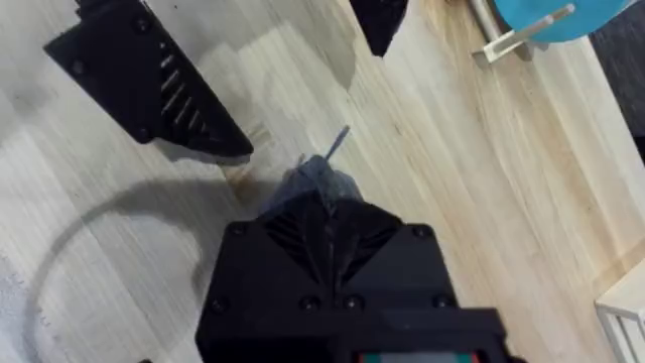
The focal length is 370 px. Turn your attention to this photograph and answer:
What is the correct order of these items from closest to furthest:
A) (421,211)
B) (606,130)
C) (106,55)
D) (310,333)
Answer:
(310,333) → (106,55) → (421,211) → (606,130)

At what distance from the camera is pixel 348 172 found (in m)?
0.30

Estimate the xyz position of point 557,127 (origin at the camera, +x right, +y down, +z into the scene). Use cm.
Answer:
(23.5, -4.9, 37.5)

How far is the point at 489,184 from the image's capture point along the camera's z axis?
13.53 inches

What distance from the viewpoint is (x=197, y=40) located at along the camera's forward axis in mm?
268

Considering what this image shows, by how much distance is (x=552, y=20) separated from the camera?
0.931 ft

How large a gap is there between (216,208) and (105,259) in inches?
3.04

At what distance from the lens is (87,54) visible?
0.15 m

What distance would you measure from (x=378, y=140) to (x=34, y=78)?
24.5 cm

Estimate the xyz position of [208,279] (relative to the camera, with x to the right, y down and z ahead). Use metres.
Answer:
(-0.084, 0.074, 0.262)

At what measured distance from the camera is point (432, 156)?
1.070ft

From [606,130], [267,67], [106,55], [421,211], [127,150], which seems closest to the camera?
[106,55]

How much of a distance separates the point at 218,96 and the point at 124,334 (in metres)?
0.17

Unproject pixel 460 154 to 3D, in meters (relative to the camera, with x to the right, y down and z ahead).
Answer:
(0.121, -0.019, 0.335)

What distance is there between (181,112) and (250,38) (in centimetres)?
12.7

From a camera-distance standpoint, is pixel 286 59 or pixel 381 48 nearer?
pixel 381 48

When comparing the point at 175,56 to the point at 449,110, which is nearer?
the point at 175,56

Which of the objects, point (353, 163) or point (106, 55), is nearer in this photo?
point (106, 55)

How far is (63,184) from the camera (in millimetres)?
238

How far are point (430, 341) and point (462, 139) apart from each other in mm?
262

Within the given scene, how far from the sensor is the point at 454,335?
0.11 m

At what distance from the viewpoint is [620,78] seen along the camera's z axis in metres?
1.64

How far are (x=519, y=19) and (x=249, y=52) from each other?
246 mm
